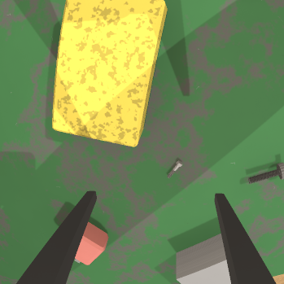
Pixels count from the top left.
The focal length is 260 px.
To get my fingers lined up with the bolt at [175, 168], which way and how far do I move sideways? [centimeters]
Right by 1.2 cm.

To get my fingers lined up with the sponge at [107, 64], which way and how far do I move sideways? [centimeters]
Left by 2.9 cm.

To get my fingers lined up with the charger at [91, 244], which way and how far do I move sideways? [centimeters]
Left by 6.7 cm.

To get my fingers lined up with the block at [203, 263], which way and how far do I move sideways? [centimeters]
Right by 3.8 cm.

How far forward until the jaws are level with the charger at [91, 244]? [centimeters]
4.4 cm.

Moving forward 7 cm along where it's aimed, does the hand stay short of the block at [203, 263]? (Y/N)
N.

